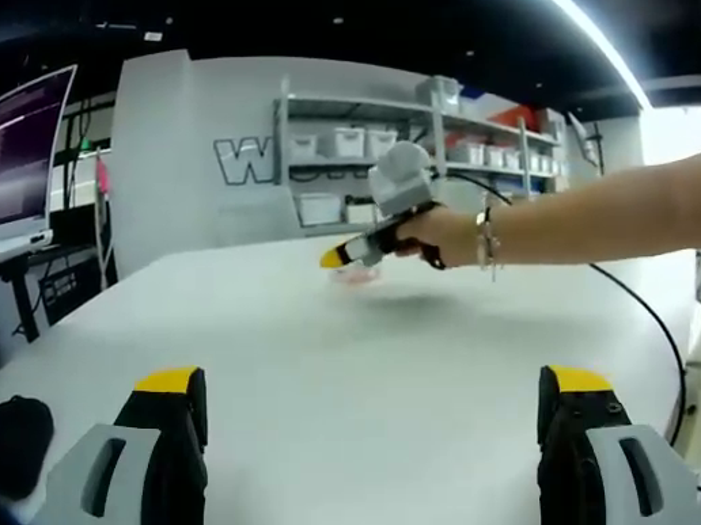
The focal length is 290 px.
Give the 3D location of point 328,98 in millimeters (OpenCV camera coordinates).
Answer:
(-208, -1373, 2142)

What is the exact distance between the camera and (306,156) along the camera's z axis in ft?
7.64

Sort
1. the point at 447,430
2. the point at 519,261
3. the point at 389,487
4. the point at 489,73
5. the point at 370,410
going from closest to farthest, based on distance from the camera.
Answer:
the point at 389,487, the point at 447,430, the point at 370,410, the point at 519,261, the point at 489,73

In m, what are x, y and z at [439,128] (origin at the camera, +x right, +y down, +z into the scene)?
(0.863, -1.317, 2.517)

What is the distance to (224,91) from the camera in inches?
90.70

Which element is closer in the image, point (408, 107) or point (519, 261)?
point (519, 261)

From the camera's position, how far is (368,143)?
7.712 feet

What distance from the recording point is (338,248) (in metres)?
0.38

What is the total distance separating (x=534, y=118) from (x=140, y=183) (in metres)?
5.64

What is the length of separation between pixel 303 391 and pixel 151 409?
0.13 meters

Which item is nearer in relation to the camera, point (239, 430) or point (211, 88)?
point (239, 430)

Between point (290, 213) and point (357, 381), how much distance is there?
1.39 meters

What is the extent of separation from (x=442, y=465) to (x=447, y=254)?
225 millimetres

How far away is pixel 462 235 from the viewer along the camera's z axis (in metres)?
0.27

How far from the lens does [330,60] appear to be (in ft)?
8.71

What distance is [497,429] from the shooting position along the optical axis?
0.416ft

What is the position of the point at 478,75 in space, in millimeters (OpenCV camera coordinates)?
(1703, -2521, 3005)

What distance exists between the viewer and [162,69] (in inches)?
74.61

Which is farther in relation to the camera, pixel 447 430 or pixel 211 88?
pixel 211 88

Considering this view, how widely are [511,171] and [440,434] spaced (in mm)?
3574

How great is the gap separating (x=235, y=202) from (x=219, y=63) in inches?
79.37

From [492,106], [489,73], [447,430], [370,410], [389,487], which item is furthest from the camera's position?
[492,106]

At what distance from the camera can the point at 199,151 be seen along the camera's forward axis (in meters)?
2.33
